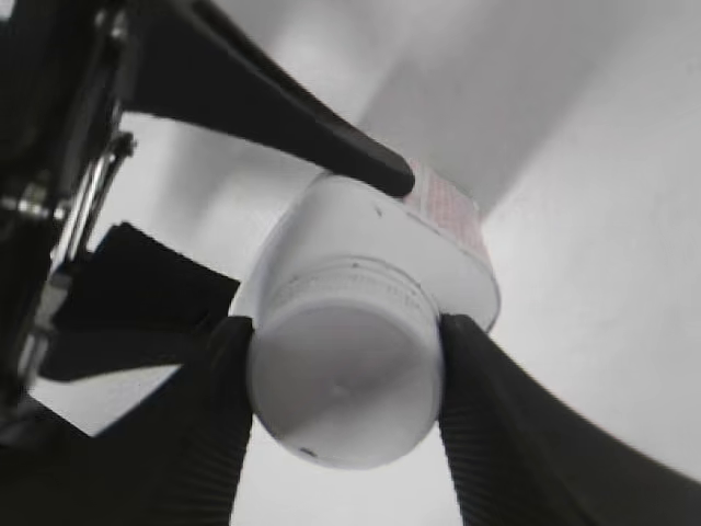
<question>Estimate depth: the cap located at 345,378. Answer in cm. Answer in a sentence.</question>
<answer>The cap located at 345,378 lies at roughly 10.2 cm from the camera.</answer>
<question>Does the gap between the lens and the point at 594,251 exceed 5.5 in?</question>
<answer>yes</answer>
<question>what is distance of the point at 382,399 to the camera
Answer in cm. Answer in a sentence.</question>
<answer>The camera is separated from the point at 382,399 by 10.3 cm.</answer>
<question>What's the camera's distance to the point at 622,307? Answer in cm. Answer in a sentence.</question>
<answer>The point at 622,307 lies at roughly 20.7 cm from the camera.</answer>
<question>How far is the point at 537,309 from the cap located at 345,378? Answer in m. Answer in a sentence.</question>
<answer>From the point at 537,309 to the cap located at 345,378 it is 0.135 m.</answer>
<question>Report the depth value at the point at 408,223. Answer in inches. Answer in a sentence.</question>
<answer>From the lens, the point at 408,223 is about 4.7 in away.</answer>
